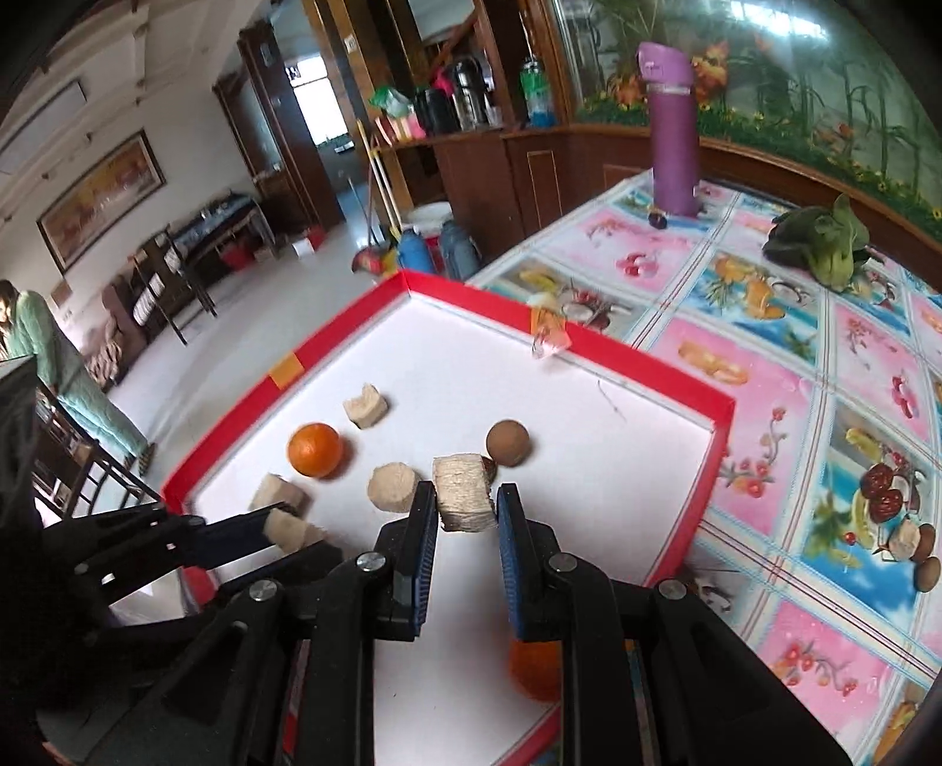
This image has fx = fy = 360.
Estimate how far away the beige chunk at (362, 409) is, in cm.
22.2
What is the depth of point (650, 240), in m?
0.322
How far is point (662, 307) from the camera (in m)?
0.250
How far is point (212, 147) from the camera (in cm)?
279.1
